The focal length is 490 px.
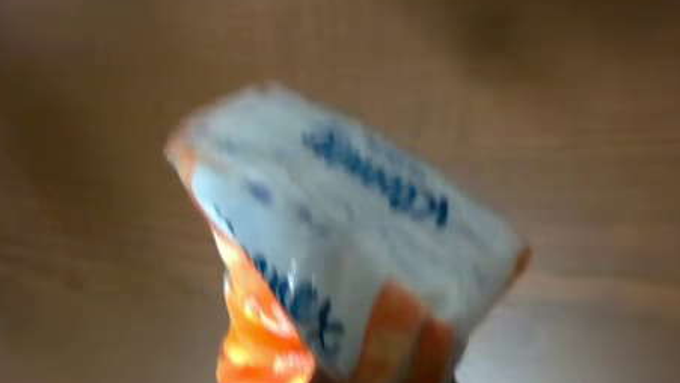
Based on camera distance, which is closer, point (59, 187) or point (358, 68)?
point (358, 68)

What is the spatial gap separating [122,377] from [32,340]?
76 mm

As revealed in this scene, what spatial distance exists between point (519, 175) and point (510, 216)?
20 millimetres

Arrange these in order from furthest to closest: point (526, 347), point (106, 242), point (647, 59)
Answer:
point (106, 242) > point (526, 347) > point (647, 59)

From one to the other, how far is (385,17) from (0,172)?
0.276 meters

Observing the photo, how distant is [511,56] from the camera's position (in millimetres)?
227

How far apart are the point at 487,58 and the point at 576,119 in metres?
0.051

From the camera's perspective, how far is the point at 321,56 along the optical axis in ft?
0.846

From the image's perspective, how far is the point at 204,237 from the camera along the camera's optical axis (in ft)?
0.954

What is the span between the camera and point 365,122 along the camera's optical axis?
25.3 centimetres

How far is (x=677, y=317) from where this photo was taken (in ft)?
0.700

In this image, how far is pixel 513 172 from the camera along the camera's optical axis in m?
0.232

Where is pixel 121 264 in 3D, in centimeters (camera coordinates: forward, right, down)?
(31.3, -13.6, 4.6)

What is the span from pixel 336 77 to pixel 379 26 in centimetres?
3.3

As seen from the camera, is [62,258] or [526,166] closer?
[526,166]

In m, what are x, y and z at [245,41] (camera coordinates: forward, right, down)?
(0.271, -0.051, -0.082)

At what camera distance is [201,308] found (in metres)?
0.297

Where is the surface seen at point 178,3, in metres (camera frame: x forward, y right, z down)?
(0.282, -0.090, -0.106)

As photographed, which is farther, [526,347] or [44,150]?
[44,150]

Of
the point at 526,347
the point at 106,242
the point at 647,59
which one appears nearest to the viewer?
the point at 647,59

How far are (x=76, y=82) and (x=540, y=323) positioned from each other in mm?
303

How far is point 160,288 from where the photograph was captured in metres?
0.305

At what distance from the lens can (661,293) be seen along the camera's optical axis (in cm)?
21.5
